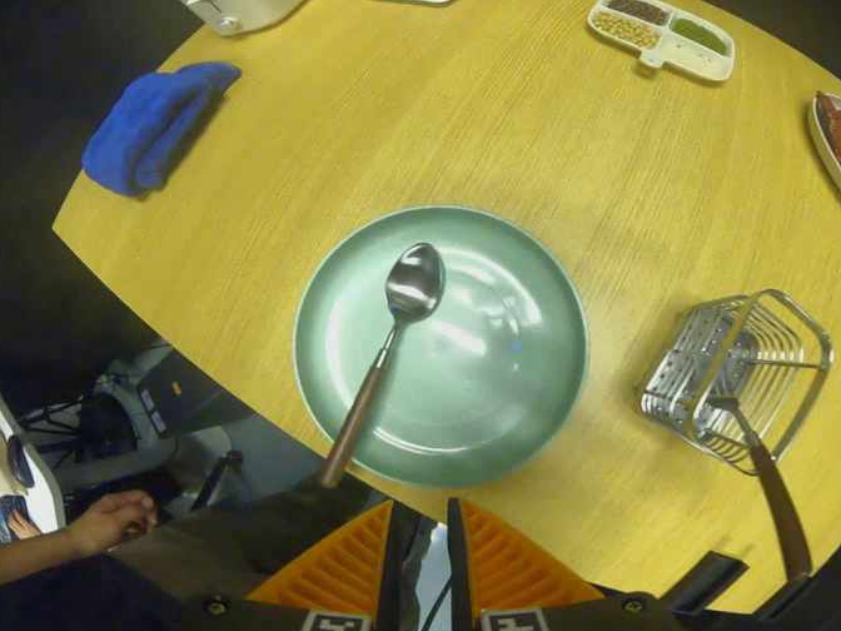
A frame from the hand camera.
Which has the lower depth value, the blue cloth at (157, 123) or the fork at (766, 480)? The fork
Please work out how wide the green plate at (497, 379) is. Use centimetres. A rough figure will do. 21 centimetres
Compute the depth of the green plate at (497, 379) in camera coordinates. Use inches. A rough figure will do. 11 inches
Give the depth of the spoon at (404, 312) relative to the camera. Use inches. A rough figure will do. 12 inches
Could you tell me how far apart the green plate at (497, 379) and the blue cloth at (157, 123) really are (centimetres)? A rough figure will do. 43 centimetres
